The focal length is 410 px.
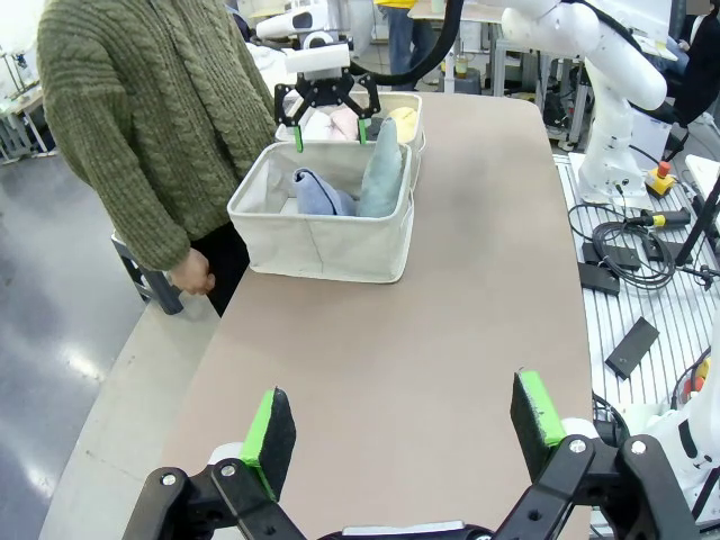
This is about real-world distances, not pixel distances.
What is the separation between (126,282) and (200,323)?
0.652 m

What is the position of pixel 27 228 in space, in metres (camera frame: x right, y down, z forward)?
(-2.755, -0.383, 2.595)

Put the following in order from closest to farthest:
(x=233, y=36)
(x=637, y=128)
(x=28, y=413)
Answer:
1. (x=233, y=36)
2. (x=28, y=413)
3. (x=637, y=128)

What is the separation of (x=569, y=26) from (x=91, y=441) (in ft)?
6.803

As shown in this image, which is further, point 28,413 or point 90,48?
point 28,413

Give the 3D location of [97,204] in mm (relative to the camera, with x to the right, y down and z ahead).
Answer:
(-1973, -535, 2625)

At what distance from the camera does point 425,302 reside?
2.122ft

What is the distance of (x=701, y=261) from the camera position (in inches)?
31.36

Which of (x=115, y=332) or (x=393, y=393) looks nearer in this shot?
(x=393, y=393)

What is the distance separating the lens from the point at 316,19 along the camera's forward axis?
445 mm

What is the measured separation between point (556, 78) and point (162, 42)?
323.8cm

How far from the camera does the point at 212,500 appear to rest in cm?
8.8

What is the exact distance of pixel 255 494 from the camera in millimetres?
87

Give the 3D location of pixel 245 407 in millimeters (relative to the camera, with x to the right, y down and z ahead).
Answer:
(-162, 192, 554)

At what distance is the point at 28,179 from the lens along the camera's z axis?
127.86 inches

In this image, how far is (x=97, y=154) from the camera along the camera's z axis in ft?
1.719

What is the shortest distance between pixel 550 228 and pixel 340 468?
571mm

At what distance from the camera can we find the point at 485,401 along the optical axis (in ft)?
1.726

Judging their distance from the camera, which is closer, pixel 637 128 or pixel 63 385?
pixel 63 385

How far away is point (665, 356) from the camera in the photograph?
2.154ft

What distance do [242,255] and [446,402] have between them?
0.592 metres

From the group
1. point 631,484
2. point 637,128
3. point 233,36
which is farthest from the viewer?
point 637,128

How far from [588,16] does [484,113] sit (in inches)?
19.71
